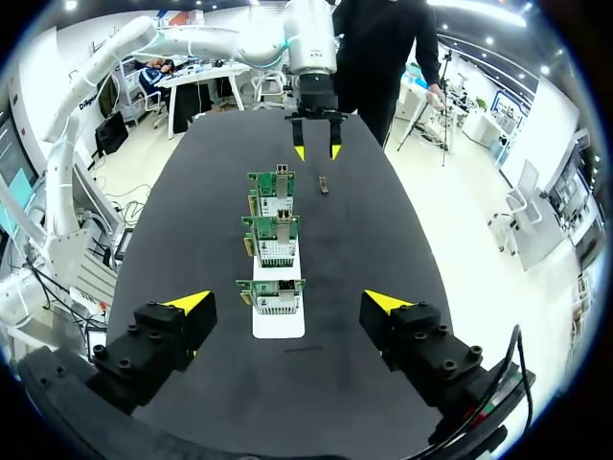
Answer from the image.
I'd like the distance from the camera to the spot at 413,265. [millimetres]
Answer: I'd estimate 344 mm.
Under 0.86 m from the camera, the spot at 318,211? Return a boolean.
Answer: True
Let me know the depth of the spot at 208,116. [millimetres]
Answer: The camera is 689 mm from the spot at 208,116.
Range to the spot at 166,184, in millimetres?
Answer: Estimated at 460 mm.
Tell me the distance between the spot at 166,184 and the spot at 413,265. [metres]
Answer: About 0.621 m.
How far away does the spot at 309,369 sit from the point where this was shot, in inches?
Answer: It's roughly 9.6 in from the lens.
